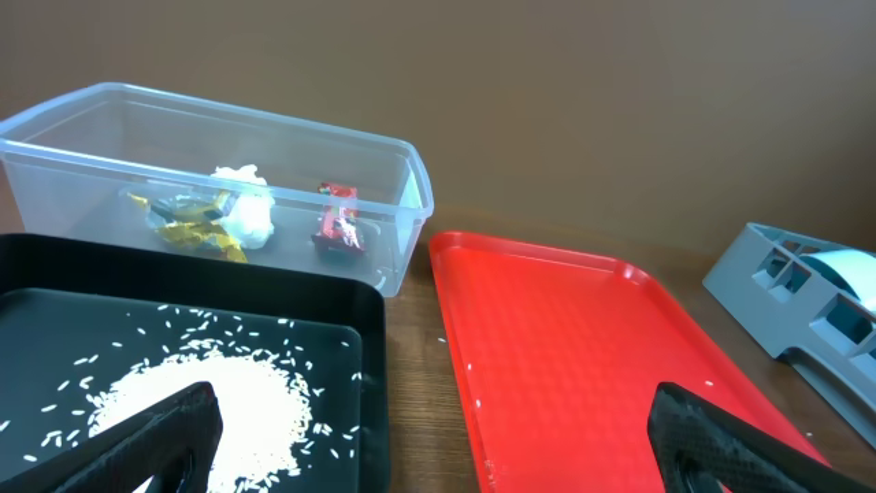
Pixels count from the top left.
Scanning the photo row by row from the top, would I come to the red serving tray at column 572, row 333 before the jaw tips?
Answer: yes
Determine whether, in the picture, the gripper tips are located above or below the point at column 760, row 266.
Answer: below
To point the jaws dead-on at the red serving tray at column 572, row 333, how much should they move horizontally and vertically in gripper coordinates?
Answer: 13.2 centimetres to the right; 19.5 centimetres down
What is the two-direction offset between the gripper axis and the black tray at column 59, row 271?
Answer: 26.8 centimetres to the left; 8.0 centimetres down
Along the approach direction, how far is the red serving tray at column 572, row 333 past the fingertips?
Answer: 28.5 centimetres
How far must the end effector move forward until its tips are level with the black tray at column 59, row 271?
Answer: 20.0 centimetres
